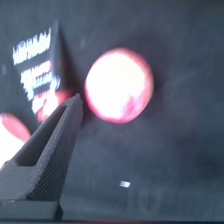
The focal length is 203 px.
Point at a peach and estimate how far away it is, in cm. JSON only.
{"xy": [119, 85], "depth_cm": 18.4}
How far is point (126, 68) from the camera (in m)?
0.185
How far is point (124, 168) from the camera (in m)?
0.295
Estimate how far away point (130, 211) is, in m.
0.326
